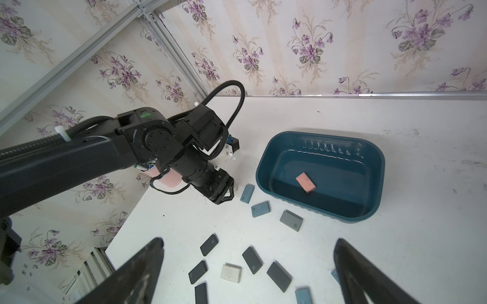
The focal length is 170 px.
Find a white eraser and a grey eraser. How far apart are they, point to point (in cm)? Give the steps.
White eraser: at (230, 271), depth ≈ 38.0 cm
Grey eraser: at (293, 221), depth ≈ 38.0 cm
Difference in the image plane ≈ 17.5 cm
Depth difference = 38.0 - 38.0 = 0.0 cm
Straight-line distance = √(difference in the image plane² + depth difference²) = √(17.5² + 0.0²) = 17.5 cm
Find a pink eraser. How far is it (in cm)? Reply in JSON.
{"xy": [303, 179], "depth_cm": 41.4}
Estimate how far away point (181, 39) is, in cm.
67.1
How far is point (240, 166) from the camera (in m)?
0.535
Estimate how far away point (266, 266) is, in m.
0.363
